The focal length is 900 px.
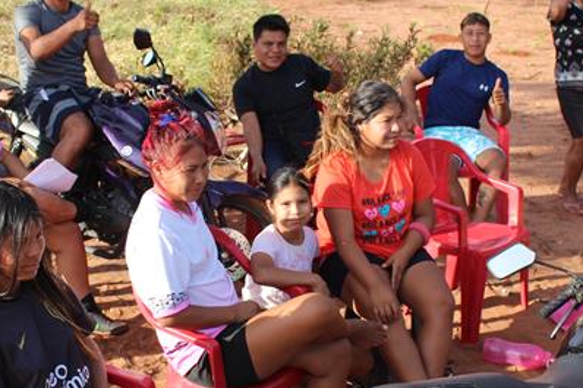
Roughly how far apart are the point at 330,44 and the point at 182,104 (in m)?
4.16

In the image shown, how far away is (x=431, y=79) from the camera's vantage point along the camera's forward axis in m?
6.20

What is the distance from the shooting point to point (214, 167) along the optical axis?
22.2 feet

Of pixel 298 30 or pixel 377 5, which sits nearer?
pixel 298 30

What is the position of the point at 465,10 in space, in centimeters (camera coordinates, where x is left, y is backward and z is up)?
(-289, -1504, 304)

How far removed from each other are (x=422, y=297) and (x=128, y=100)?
201 centimetres

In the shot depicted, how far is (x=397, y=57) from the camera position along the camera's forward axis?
27.8 feet

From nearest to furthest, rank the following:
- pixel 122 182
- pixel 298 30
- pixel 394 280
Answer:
pixel 394 280, pixel 122 182, pixel 298 30

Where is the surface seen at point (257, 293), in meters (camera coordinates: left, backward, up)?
(0.15, -3.84, -0.43)

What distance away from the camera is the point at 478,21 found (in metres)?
5.61

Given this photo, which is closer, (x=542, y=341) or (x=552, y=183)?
(x=542, y=341)

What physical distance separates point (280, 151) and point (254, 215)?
0.42m

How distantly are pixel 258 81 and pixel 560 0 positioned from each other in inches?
88.5

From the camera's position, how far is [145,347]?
4463 millimetres

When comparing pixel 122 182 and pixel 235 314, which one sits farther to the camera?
pixel 122 182

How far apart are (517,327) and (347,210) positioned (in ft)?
4.51

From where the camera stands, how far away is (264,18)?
17.2 ft

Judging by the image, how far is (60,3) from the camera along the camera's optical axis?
206 inches

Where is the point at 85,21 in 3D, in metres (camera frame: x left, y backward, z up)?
(1.13, -4.95, 0.94)

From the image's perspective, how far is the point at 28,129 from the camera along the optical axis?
5141mm

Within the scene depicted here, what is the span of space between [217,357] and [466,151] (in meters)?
2.66

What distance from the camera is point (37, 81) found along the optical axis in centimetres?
525

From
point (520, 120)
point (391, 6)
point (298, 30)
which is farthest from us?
point (391, 6)
